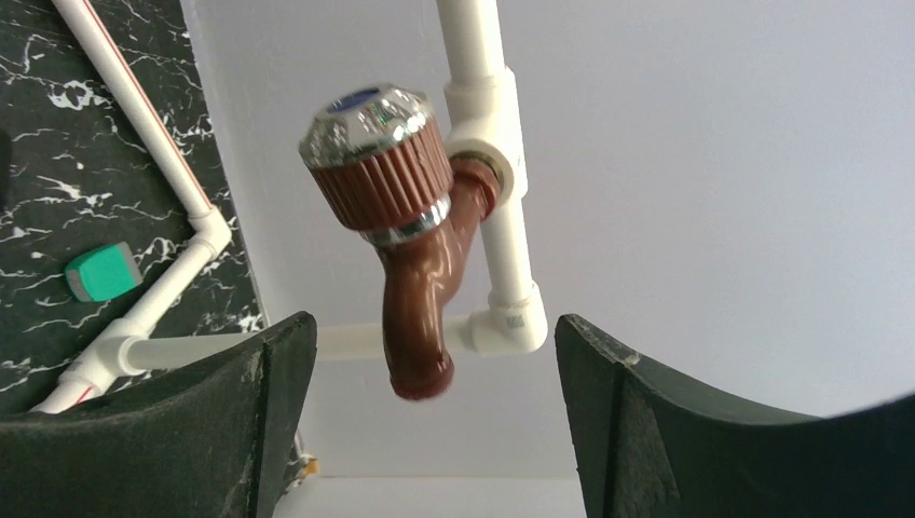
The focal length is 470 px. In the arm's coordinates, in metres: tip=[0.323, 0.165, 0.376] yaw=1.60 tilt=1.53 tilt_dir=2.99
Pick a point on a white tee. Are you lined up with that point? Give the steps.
White tee: at (488, 162)
Where the gripper would land, going straight down: left of the picture
Gap right in the picture ≈ 0.012 m
Gap up in the picture ≈ 0.072 m
Picture right, in the arm's axes = (cos(yaw), sin(yaw)) = (cos(1.60), sin(1.60)) = (-0.029, 1.000)
Picture up, in the arm's axes = (-sin(yaw), cos(yaw)) = (-1.000, -0.029)
Move = gap right * picture right + gap up * picture up = 0.012 * (-0.029, 1.000) + 0.072 * (-1.000, -0.029) = (-0.072, 0.010) m
Target = tip + move = (0.323, 0.165) + (-0.072, 0.010) = (0.251, 0.175) m
Length of the move = sqrt((-0.072)^2 + 0.010^2) = 0.073 m
Lined up (within 0.02 m)? 0.073 >= 0.02, so no
